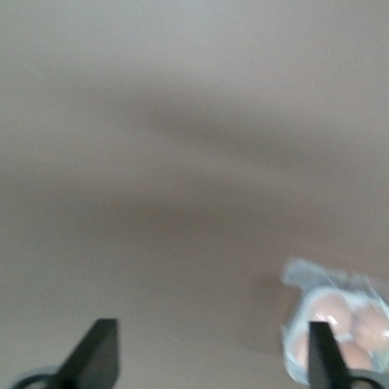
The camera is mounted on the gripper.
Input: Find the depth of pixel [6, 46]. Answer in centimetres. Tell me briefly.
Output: From the lens, pixel [6, 46] is about 39.6 cm away.
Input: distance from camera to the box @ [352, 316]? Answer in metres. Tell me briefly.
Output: The box @ [352, 316] lies at roughly 0.442 m from the camera.
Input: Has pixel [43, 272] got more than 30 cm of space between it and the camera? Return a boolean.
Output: True
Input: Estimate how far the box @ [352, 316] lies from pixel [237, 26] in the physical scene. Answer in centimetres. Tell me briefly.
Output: Measured point to point, pixel [237, 26] and the box @ [352, 316] are 30.6 cm apart.
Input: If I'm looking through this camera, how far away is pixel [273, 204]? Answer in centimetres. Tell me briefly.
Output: The distance from the camera to pixel [273, 204] is 45.2 cm.
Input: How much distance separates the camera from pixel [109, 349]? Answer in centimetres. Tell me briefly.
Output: Relative to the camera, pixel [109, 349] sits at a depth of 15.2 cm.
